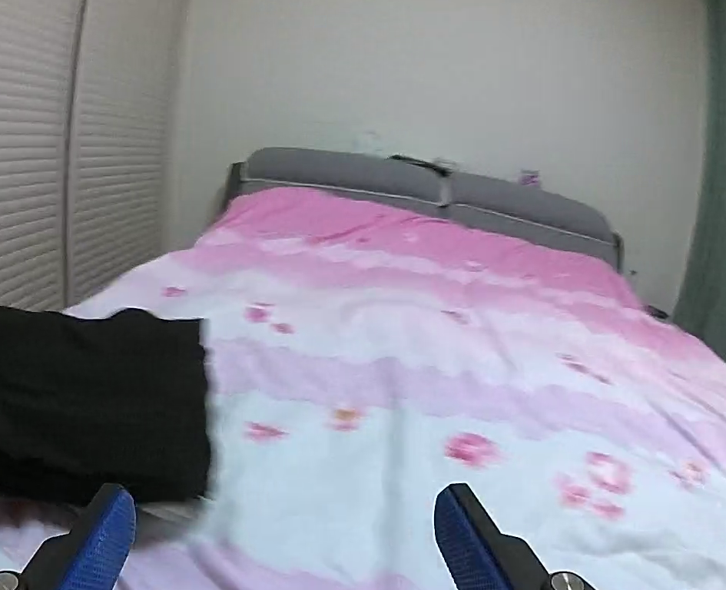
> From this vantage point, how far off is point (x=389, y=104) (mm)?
About 2256 millimetres.
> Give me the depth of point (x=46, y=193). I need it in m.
About 1.289 metres.
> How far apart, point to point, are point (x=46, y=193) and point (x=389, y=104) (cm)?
About 163.1 centimetres.
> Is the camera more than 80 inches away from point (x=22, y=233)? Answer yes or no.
No.
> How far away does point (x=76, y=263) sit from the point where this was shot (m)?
About 1.536 metres.
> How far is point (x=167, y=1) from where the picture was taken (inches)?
About 73.1 inches.
